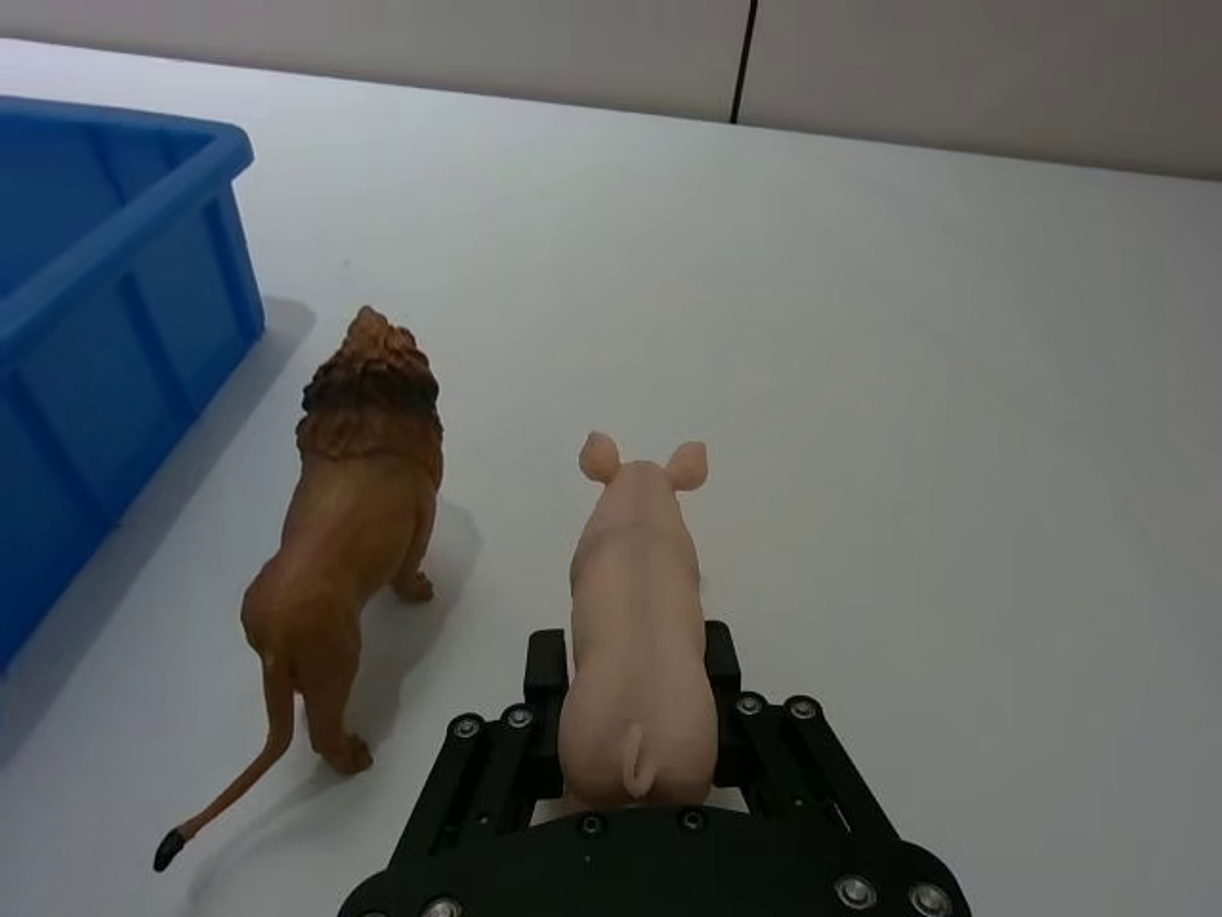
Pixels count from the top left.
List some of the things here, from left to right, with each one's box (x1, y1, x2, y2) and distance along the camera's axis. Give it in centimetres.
blue plastic bin: [0, 97, 263, 672], 20.3 cm
brown toy lion: [155, 306, 443, 871], 16.2 cm

